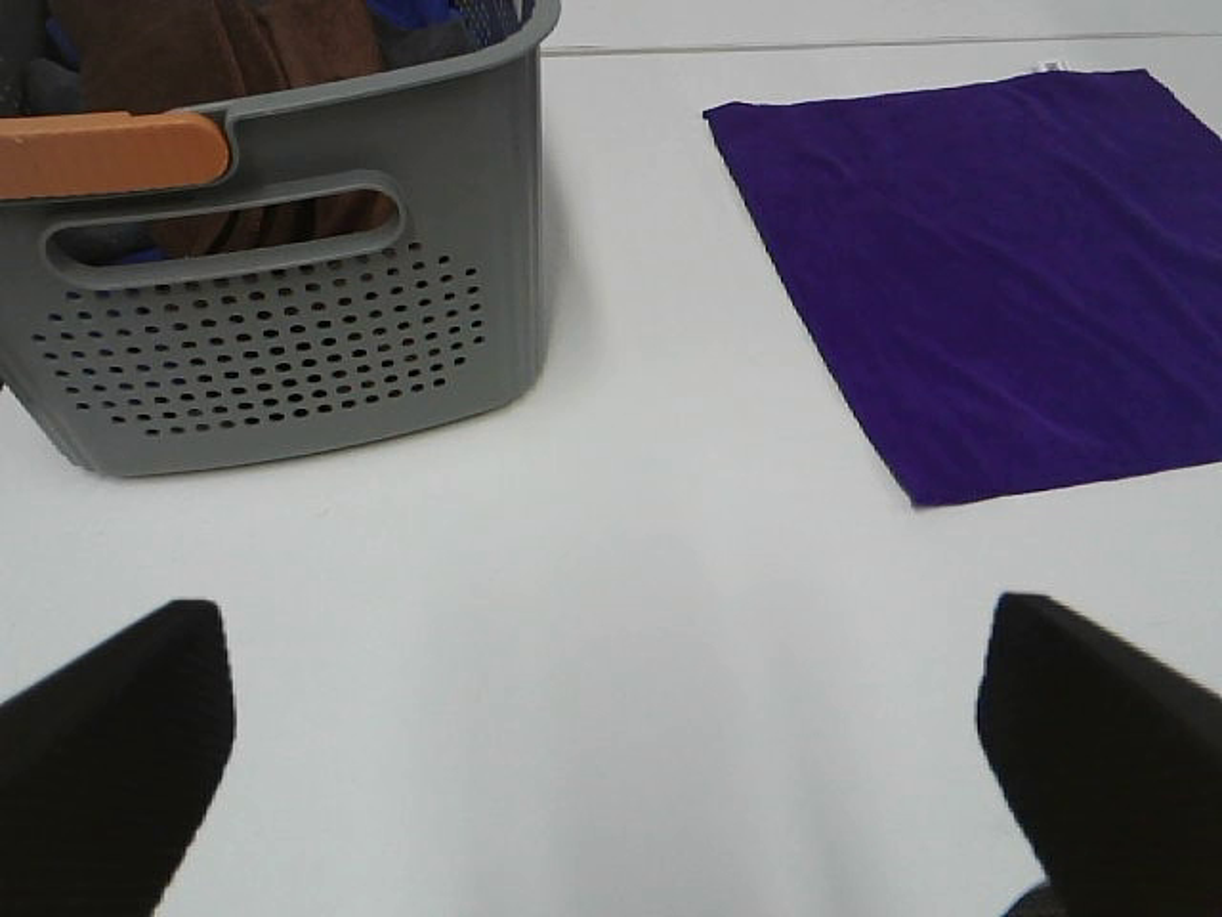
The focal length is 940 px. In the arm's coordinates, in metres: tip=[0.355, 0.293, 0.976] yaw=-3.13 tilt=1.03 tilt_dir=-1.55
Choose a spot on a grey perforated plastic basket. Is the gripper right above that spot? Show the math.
Grey perforated plastic basket: pixel (289, 325)
Spot straight below the gripper: below the image
Gap right in the image: about -0.125 m
Gap up in the image: about 0.210 m
Image right, in the arm's axes = (cos(yaw), sin(yaw)) = (cos(-3.13), sin(-3.13)) = (-1.000, -0.012)
Image up, in the arm's axes = (-sin(yaw), cos(yaw)) = (0.012, -1.000)
Move = gap right * image right + gap up * image up = -0.125 * (-1.000, -0.012) + 0.210 * (0.012, -1.000) = (0.128, -0.208) m
New position = tip + move = (0.355, 0.293) + (0.128, -0.208) = (0.483, 0.085) m
Distance to move = sqrt(0.128^2 + (-0.208)^2) = 0.244 m
Lined up (within 0.02 m)? 0.244 >= 0.02, so no
